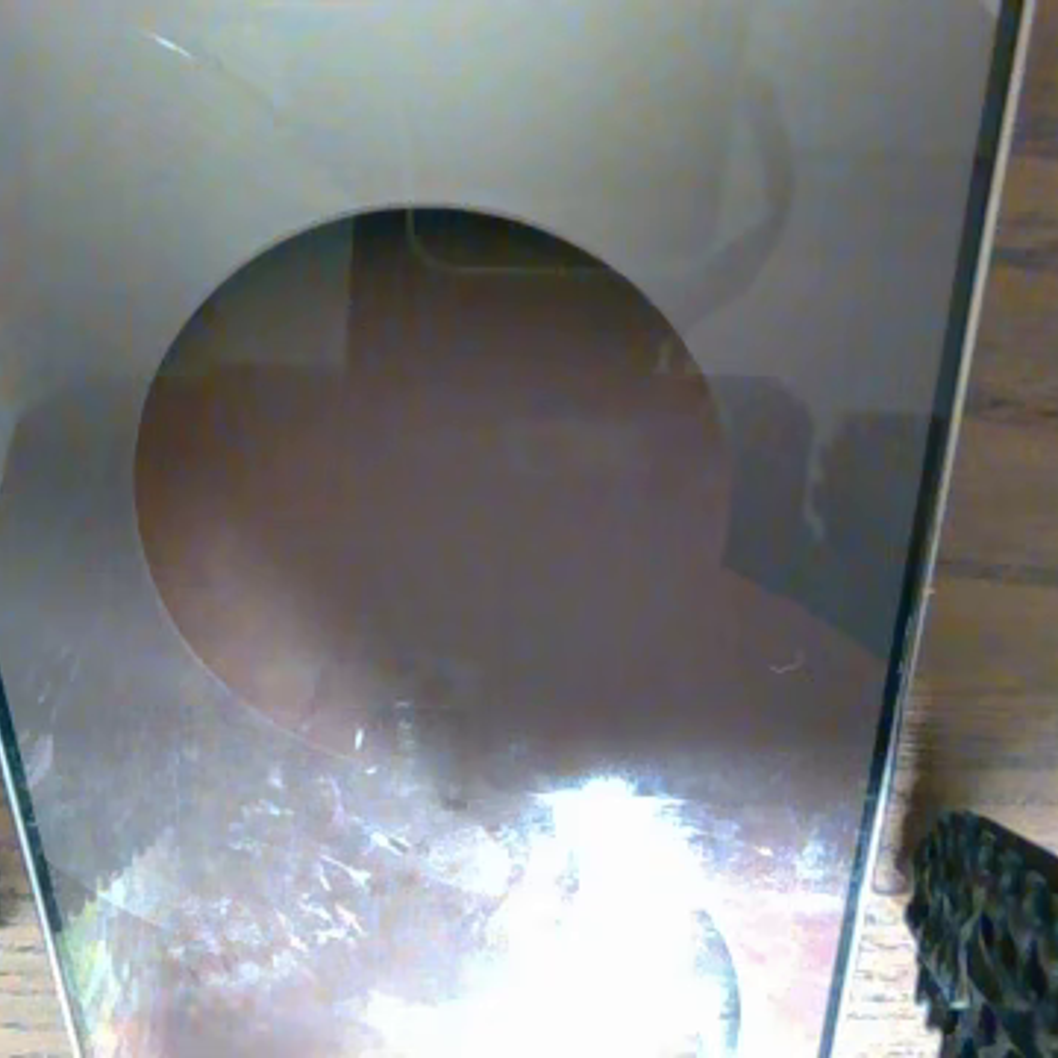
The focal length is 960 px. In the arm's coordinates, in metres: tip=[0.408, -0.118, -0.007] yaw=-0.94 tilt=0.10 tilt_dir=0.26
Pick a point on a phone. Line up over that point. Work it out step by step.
Phone: at (436, 501)
Going straight down, the gripper lands at: (458, 867)
Offset right in the picture ≈ -0.002 m
Offset up in the picture ≈ 0.040 m
Picture right, in the arm's axes = (cos(yaw), sin(yaw)) = (cos(-0.94), sin(-0.94)) = (0.590, -0.808)
Picture up, in the arm's axes = (-sin(yaw), cos(yaw)) = (0.808, 0.590)
Move = offset right × picture right + offset up × picture up = -0.002 × (0.590, -0.808) + 0.040 × (0.808, 0.590) = (0.031, 0.025) m
New position = tip + move = (0.408, -0.118) + (0.031, 0.025) = (0.439, -0.093) m
Length of the move = √(0.031² + 0.025²) = 0.040 m
Already lined up (within 0.02 m)? 0.040 ≥ 0.02, so no
